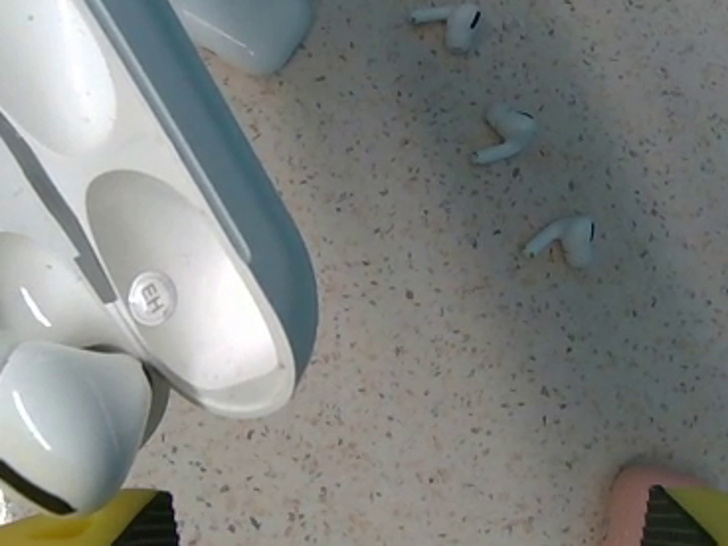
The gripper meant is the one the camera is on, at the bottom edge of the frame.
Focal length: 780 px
### Tell me which way, left or right, the TCP should go for the loose earbuds near (x=507, y=135).
right

### Guess how far the loose earbuds near (x=507, y=135) is from the lens. [cm]
34.3 cm

